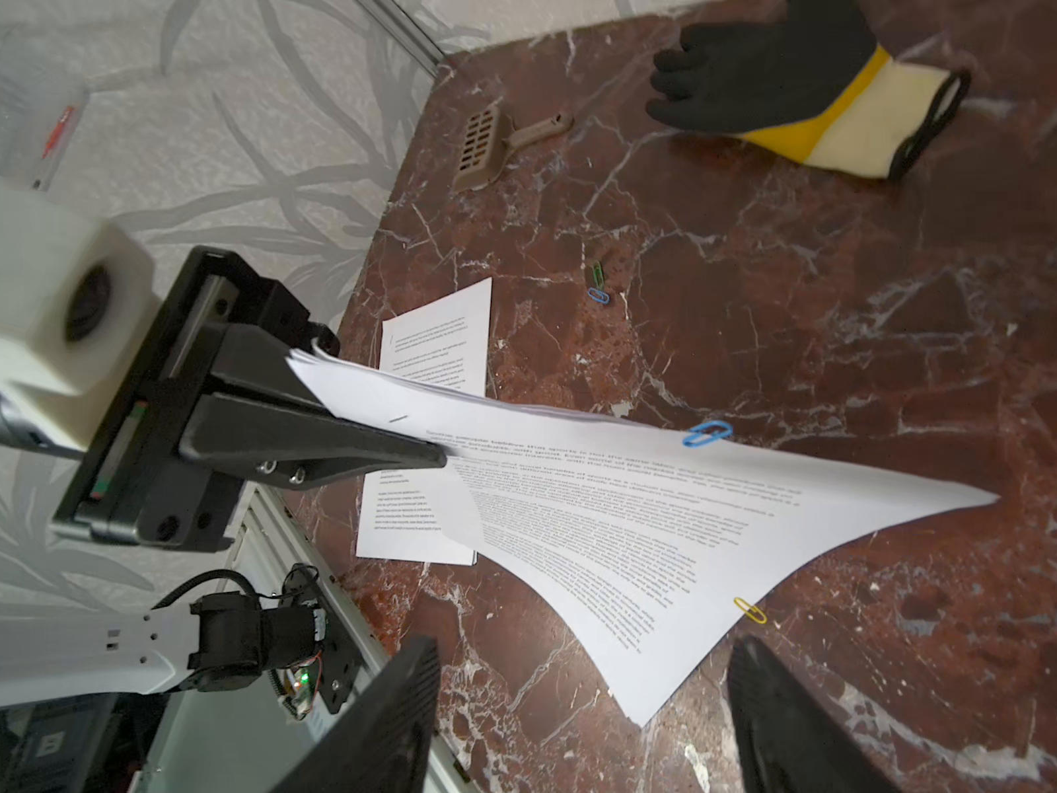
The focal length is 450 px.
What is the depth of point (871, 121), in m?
0.311
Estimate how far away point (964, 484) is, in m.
0.253
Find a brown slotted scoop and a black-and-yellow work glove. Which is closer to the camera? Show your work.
Brown slotted scoop: pixel (491, 136), depth ≈ 54.5 cm
Black-and-yellow work glove: pixel (800, 86), depth ≈ 32.7 cm
Comparison: 32.7 < 54.5
Closer to the camera: black-and-yellow work glove
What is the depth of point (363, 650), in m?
0.516
